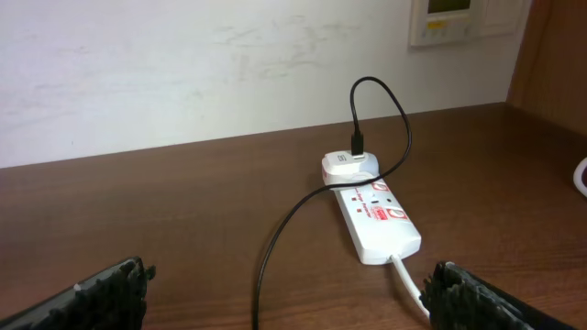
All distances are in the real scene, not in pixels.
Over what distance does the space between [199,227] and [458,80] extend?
59.0 cm

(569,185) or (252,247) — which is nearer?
(252,247)

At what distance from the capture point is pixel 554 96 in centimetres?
55.8

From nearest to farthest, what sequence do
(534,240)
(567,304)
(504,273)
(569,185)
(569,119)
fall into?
(567,304) < (504,273) < (534,240) < (569,185) < (569,119)

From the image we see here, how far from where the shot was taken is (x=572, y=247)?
1.003 feet

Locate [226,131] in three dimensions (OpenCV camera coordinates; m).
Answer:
(-0.134, -0.068, 0.618)

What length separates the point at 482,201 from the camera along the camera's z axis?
382mm

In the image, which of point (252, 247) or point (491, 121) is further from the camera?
point (491, 121)

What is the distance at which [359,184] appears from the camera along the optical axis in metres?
0.38

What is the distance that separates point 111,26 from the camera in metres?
0.50

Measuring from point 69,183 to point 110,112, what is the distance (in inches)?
5.91

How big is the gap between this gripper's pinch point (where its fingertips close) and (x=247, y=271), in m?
0.24

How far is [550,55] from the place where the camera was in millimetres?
554

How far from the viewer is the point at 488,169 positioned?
1.457ft

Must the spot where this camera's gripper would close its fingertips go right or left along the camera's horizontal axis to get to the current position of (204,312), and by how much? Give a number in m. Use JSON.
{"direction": "left", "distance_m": 0.081}

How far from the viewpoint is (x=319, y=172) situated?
0.48 metres

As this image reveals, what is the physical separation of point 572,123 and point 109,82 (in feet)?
2.77

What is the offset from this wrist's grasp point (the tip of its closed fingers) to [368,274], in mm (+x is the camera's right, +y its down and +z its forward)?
(78, 76, 204)

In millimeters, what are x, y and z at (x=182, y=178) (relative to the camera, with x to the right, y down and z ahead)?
(-182, 23, 501)

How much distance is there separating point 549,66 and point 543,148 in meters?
0.19

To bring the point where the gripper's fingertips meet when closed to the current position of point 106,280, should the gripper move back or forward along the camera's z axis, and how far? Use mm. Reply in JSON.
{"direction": "back", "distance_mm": 20}

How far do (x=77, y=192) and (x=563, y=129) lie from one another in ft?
2.81

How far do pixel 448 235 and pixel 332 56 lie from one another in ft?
1.26

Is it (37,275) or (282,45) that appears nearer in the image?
(37,275)

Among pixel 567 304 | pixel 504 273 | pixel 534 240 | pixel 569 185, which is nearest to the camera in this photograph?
pixel 567 304

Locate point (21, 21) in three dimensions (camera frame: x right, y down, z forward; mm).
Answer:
(-442, -235, 486)

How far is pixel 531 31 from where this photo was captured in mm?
584
